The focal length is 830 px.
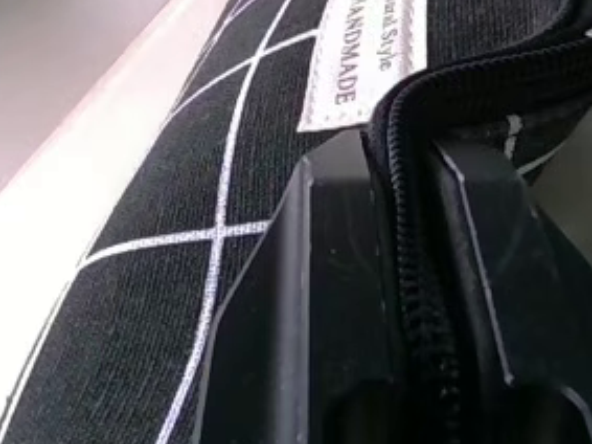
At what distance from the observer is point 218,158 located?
14.5cm

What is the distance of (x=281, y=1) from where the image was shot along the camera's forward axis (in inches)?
6.95

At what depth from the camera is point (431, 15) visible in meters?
0.136

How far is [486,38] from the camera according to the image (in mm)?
123

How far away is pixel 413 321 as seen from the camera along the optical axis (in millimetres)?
72

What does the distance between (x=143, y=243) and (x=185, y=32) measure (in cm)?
14.5

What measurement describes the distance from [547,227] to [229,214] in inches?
2.54

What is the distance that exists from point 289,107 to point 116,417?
57 mm

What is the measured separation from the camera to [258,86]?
0.154m

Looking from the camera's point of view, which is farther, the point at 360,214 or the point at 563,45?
the point at 563,45

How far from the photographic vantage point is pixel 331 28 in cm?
15.3

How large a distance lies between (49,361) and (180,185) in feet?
0.117

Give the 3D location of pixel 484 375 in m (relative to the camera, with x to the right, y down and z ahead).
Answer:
(0.015, 0.012, 0.065)

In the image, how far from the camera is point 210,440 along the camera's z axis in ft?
0.210

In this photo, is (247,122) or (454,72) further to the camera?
(247,122)

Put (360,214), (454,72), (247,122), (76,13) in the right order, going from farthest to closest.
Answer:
(76,13) → (247,122) → (454,72) → (360,214)

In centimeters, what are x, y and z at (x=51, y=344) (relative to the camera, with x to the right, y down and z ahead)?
(-3.9, 1.9, 13.7)

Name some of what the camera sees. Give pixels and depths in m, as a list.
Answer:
- small white label (377,13): 0.147 m
